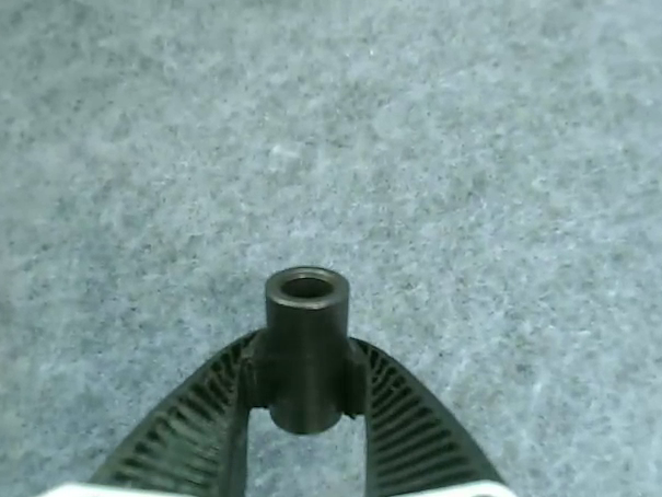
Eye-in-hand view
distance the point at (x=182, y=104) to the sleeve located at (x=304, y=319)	4.4 inches
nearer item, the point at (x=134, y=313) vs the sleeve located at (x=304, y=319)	the sleeve located at (x=304, y=319)
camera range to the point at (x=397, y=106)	6.5 inches
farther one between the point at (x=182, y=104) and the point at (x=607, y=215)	the point at (x=182, y=104)
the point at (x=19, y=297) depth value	6.9 inches
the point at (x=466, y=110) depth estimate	6.3 inches
